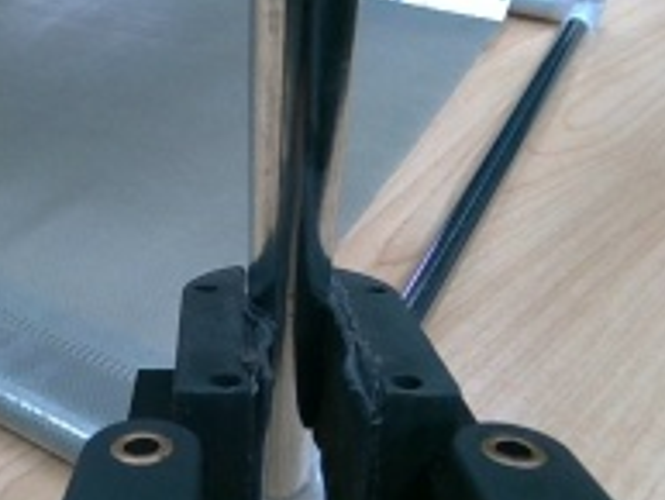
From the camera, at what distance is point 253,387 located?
0.254 ft

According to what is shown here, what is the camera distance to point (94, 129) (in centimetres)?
24.3

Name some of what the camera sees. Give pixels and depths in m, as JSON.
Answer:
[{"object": "shiny upright post", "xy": [304, 84], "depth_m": 0.076}]

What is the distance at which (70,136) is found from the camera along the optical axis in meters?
0.240

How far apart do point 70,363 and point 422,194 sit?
114 millimetres

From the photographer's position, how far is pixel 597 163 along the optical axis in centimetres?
24.7

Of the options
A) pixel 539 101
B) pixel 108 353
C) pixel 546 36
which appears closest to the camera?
pixel 108 353

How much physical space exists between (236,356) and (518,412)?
10.2cm

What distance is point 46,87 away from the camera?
26.3 centimetres

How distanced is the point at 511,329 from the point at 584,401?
24 mm

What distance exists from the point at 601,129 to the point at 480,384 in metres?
0.126

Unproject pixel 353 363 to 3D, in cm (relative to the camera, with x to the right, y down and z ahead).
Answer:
(0.2, 1.3, 8.6)

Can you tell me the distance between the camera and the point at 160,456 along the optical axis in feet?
0.220

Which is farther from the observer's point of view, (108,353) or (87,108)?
(87,108)

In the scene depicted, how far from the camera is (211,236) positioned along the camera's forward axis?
0.674 ft

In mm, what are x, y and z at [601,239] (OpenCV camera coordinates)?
(71, -2, 217)

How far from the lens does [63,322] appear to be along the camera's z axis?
0.175 meters

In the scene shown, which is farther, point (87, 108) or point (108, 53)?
point (108, 53)
